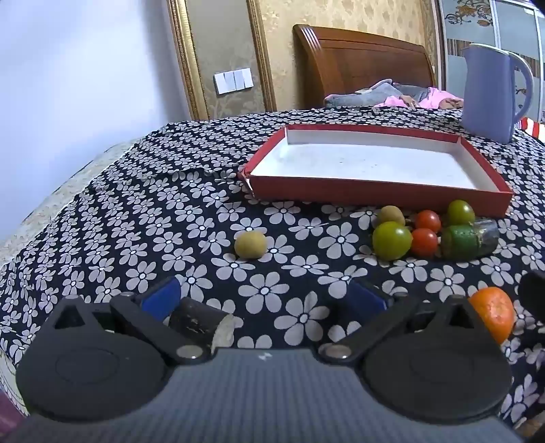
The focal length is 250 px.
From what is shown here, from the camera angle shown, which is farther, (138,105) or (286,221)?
(138,105)

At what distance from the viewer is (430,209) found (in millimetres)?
226

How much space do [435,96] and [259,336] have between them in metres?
1.923

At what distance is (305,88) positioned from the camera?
1.215 m

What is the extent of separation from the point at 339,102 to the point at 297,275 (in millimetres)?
1156

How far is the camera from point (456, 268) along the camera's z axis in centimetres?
16.6

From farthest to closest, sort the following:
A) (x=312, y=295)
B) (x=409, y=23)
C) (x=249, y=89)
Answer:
(x=409, y=23) > (x=249, y=89) > (x=312, y=295)

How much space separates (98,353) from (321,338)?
0.134 m

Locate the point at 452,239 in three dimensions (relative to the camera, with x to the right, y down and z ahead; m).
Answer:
(0.160, 0.019, 0.173)

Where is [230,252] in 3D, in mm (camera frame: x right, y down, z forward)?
(-32, 33, 236)

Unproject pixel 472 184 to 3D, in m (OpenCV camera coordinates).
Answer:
(0.287, -0.045, 0.262)

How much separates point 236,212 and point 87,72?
913 millimetres

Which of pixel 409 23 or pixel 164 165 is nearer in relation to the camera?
pixel 164 165

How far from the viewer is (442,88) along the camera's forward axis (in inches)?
90.52

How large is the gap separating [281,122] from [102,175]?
1.458 ft

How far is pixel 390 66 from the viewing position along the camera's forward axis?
1455 millimetres

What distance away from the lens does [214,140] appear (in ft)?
1.764

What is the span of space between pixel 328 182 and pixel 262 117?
478 mm

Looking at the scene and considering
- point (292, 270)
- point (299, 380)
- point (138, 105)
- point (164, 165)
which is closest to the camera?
point (299, 380)

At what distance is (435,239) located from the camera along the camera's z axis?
18.6 centimetres

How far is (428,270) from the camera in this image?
0.566ft

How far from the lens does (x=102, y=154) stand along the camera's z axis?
27.56 inches

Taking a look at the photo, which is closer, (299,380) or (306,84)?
(299,380)
